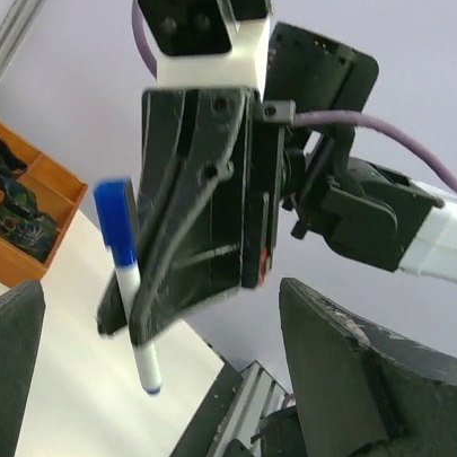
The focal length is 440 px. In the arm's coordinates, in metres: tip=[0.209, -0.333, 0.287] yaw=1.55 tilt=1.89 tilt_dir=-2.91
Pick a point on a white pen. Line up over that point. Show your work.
White pen: at (113, 193)
Spot straight below the gripper: below the picture
Gap right in the picture ≈ -0.029 m
Gap up in the picture ≈ 0.013 m
Picture right, in the arm's axes = (cos(yaw), sin(yaw)) = (cos(1.55), sin(1.55)) = (0.021, 1.000)
Picture up, in the arm's axes = (-sin(yaw), cos(yaw)) = (-1.000, 0.021)
Move = gap right × picture right + gap up × picture up = -0.029 × (0.021, 1.000) + 0.013 × (-1.000, 0.021) = (-0.014, -0.029) m
Target = tip + move = (0.209, -0.333) + (-0.014, -0.029) = (0.195, -0.362) m
Distance to move = √((-0.014)² + (-0.029)²) = 0.032 m
Lined up to begin with (within 0.02 m)? 0.032 ≥ 0.02, so no
